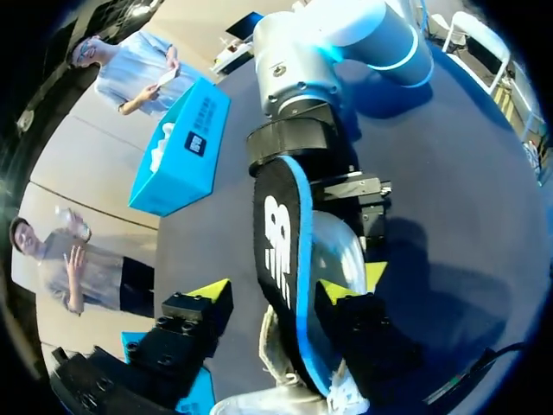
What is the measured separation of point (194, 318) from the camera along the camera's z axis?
70 millimetres

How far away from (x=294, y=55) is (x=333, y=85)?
5.5 cm

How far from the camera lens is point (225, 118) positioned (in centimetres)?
48.5

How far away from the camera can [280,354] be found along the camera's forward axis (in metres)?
0.108

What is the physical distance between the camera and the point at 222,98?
48.9 cm

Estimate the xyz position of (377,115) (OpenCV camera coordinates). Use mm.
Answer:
(158, -149, 222)

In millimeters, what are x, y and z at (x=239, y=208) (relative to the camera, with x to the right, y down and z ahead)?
(-64, -5, 330)

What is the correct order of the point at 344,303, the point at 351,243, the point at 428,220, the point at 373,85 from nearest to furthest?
the point at 344,303, the point at 351,243, the point at 428,220, the point at 373,85

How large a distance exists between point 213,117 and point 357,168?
41.5cm

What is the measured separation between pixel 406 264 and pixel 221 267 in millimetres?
294

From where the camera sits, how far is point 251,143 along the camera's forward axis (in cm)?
11.8

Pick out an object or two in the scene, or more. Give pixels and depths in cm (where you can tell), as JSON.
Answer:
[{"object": "black insole", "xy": [275, 233]}, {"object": "white shoe", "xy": [342, 251], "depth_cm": 12.6}]

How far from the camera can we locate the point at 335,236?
0.422 feet

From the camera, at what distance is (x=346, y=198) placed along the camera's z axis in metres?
0.146

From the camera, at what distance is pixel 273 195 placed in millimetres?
104

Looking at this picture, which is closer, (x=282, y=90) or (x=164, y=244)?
(x=282, y=90)

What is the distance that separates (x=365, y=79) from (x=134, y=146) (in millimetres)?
2072

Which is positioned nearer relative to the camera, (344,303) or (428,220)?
(344,303)
